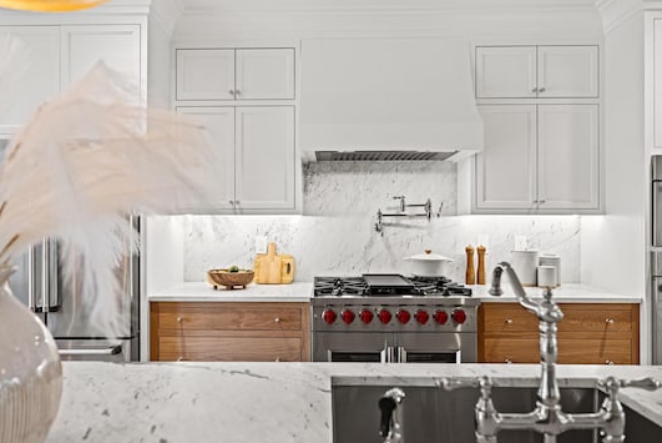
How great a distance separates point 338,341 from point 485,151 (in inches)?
59.1

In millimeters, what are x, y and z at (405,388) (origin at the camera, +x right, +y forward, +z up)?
(191, 1386, -426)

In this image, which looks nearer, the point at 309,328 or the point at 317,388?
the point at 317,388

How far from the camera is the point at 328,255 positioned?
3.81 metres

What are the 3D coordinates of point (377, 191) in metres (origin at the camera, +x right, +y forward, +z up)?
(0.32, 3.81, 0.21)

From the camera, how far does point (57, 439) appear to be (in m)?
0.95

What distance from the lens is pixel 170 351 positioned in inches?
122

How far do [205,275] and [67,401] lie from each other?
8.57ft

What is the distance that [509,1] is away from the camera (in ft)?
10.9

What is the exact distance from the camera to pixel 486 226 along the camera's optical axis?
12.4ft

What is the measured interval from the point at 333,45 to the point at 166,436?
285 centimetres

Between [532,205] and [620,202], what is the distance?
19.1 inches

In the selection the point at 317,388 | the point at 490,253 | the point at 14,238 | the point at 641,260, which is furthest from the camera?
the point at 490,253

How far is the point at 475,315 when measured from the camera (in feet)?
9.94

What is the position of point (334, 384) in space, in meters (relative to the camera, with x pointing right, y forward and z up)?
(0.01, 1.38, -0.42)

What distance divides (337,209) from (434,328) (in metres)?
1.17

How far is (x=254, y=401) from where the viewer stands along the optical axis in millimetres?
1195

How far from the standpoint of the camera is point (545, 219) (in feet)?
12.4

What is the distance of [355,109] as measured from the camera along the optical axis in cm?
328

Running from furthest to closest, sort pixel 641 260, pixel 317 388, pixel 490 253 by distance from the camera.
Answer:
pixel 490 253 → pixel 641 260 → pixel 317 388

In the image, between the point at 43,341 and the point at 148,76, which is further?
the point at 148,76

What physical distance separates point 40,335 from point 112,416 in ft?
1.27

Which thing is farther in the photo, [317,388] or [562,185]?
[562,185]
